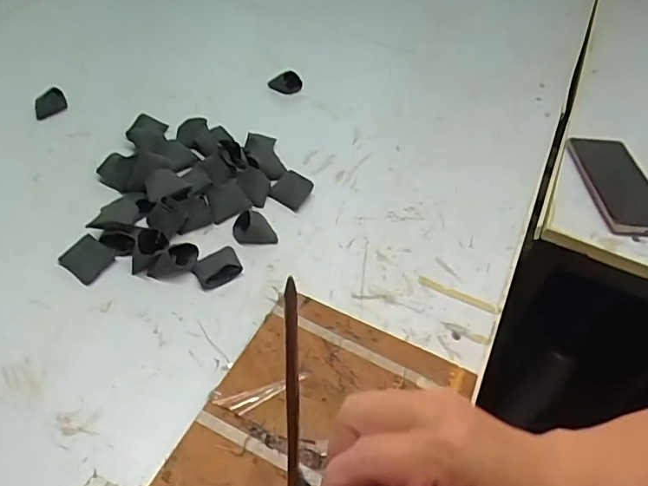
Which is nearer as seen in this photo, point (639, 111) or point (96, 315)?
point (96, 315)

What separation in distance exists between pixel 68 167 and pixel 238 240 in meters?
0.221

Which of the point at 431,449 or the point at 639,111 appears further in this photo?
the point at 639,111

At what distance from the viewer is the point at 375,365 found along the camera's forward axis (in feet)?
1.361

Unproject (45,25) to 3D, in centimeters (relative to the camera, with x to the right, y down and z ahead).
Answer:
(-40.9, -31.9, 74.5)

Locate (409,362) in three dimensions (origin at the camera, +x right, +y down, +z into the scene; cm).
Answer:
(7.1, 9.8, 42.0)

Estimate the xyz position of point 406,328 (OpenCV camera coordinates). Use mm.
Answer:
(73, 76, 455)

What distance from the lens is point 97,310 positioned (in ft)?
1.444

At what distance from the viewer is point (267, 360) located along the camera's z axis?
1.348 ft

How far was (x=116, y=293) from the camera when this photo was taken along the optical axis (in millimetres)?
453

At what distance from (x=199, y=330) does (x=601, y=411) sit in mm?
764

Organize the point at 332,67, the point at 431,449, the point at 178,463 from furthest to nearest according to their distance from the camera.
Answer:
the point at 332,67, the point at 178,463, the point at 431,449

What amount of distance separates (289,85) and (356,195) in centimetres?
20.5

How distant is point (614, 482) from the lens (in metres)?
0.226

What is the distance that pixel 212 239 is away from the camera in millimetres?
509

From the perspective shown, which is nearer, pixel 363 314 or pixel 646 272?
pixel 363 314

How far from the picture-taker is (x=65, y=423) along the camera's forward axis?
1.224 ft

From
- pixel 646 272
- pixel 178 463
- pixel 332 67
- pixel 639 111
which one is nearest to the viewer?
pixel 178 463

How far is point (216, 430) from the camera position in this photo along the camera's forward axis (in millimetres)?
368

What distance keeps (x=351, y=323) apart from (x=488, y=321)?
5.06 inches

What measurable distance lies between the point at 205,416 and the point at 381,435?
193 mm

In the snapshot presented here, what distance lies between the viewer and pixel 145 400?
0.389 meters

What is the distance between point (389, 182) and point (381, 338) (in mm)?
210
